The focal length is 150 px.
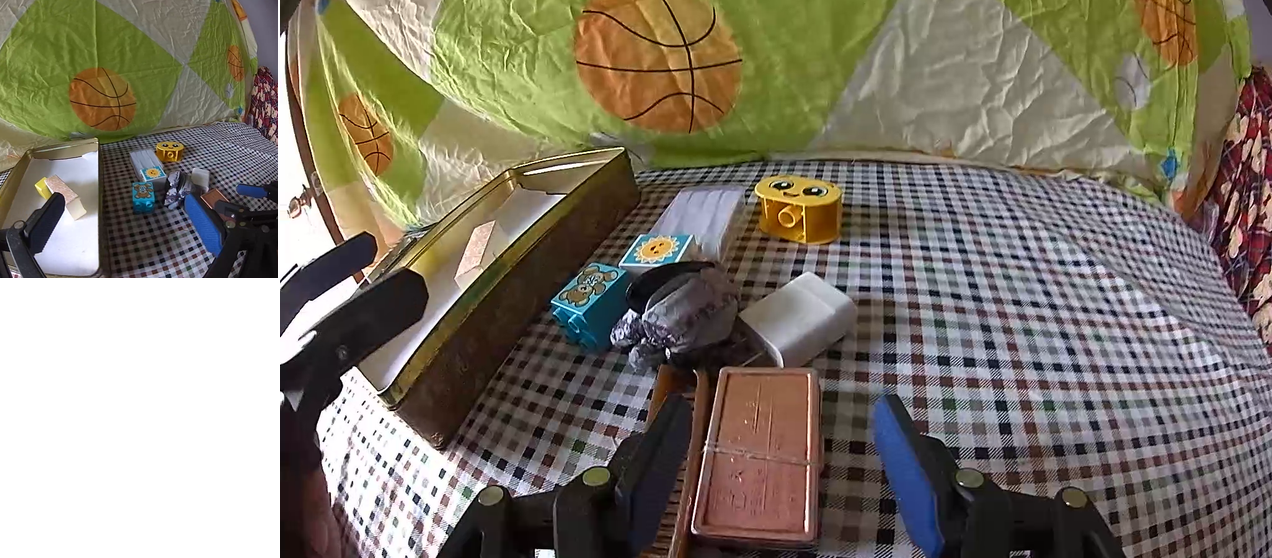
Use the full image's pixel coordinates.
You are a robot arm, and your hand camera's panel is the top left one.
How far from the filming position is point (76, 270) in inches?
4.20

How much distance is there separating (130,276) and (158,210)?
0.368ft

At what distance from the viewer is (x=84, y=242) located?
145 millimetres

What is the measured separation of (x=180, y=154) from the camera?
0.32 m

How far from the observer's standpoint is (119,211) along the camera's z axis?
203 mm

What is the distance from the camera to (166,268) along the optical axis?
12.0 centimetres

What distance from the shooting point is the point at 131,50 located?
0.961 feet

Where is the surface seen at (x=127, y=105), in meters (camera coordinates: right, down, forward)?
(-0.026, -0.081, 0.342)

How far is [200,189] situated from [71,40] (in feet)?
1.25

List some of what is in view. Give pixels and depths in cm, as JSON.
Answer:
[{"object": "matt white paper liner", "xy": [71, 239], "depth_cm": 14.6}, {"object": "tin", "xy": [99, 180], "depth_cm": 20.2}]

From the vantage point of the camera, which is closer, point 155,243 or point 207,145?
point 155,243

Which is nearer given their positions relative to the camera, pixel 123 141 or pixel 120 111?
pixel 120 111

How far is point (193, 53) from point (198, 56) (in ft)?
0.07

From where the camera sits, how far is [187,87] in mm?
394

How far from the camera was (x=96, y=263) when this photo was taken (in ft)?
0.39

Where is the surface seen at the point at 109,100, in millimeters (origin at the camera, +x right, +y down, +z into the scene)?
(-66, -87, 320)

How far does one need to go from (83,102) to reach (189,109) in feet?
1.01

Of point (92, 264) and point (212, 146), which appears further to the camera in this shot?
point (212, 146)
